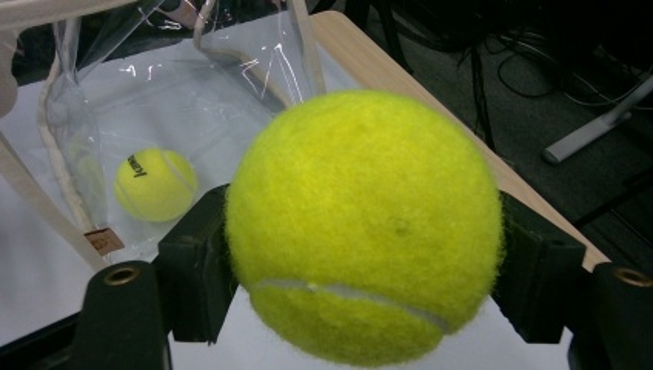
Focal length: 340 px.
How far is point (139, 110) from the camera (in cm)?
39.3
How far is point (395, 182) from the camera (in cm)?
6.1
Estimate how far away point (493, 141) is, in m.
1.286
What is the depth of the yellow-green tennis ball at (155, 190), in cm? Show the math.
Physical size ≈ 6.3 cm
Opposite edges: (155, 148), (155, 221)
Size in pixels = 221 - 148 = 73 px
Distance = focal length × physical size / size in pixels = 340 × 6.3 / 73 = 29.3 cm
